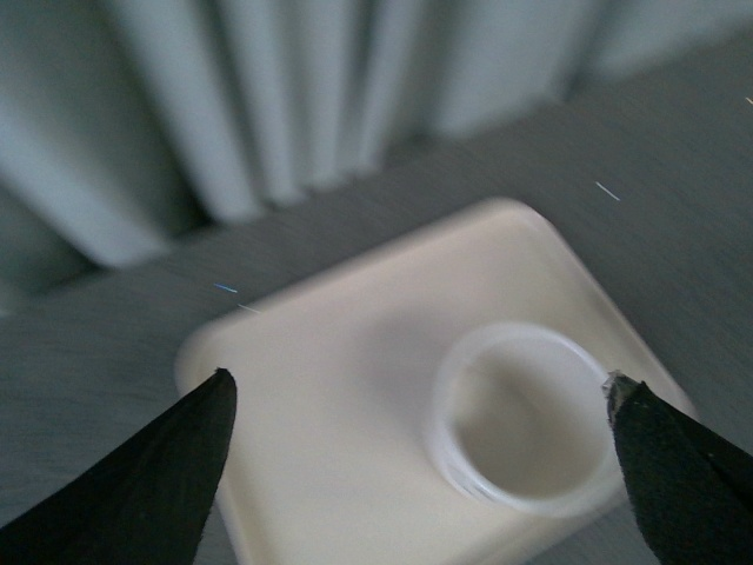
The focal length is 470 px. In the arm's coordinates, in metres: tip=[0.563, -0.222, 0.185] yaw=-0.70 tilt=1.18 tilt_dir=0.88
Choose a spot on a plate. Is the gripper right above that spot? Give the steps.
Plate: pixel (331, 412)
Where the gripper would land: (393, 556)
Error right in the picture ≈ -0.044 m
Error up in the picture ≈ 0.091 m
Picture right, in the arm's axes = (cos(yaw), sin(yaw)) = (cos(-0.70), sin(-0.70)) = (0.765, -0.644)
Picture up, in the arm's axes = (-sin(yaw), cos(yaw)) = (0.644, 0.765)
Move = error right × picture right + error up × picture up = -0.044 × (0.765, -0.644) + 0.091 × (0.644, 0.765) = (0.025, 0.098) m
Target = tip + move = (0.563, -0.222) + (0.025, 0.098) = (0.588, -0.124) m
Distance to move = √(0.025² + 0.098²) = 0.101 m
Lined up (within 0.02 m)? 0.101 ≥ 0.02, so no
